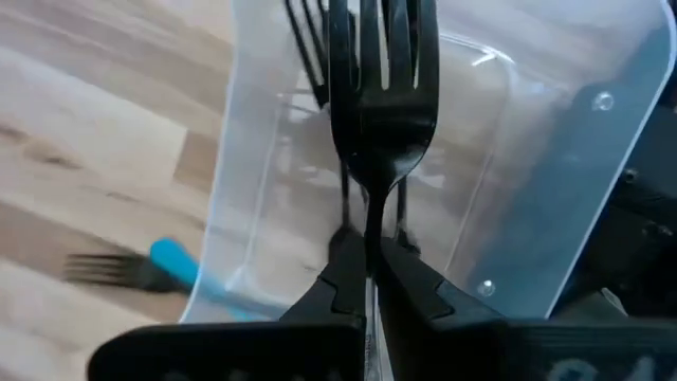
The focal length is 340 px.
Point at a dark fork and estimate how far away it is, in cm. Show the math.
Position in the image: (384, 123)
Endpoints: (332, 134), (433, 134)
Size in the image = 433 − 332 = 101 px
True size ≈ 2.7 cm
Distance from the camera = focal length × true size ÷ size in the image = 340 × 2.7 ÷ 101 = 9.1 cm
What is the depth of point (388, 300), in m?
0.083
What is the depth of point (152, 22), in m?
0.181
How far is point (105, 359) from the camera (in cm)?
3.5
